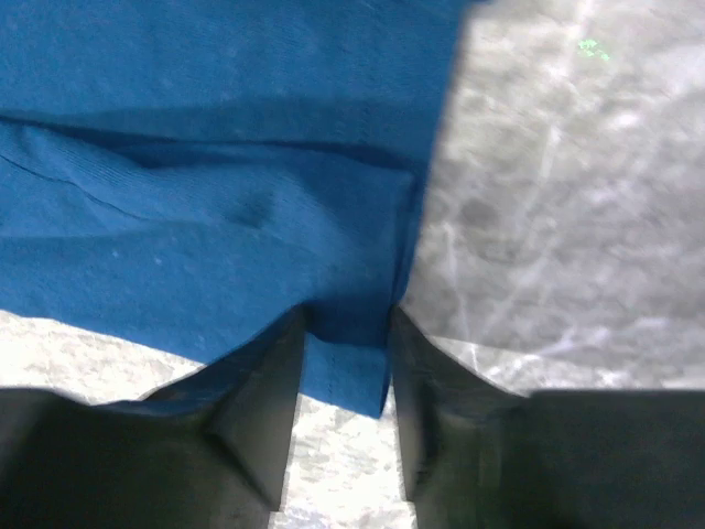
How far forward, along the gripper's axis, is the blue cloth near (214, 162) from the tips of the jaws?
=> 2.2 centimetres.
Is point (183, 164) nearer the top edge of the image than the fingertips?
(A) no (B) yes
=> (B) yes
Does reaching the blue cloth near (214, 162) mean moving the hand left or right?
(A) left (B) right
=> (A) left
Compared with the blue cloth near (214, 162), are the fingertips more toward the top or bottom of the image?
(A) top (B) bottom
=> (B) bottom
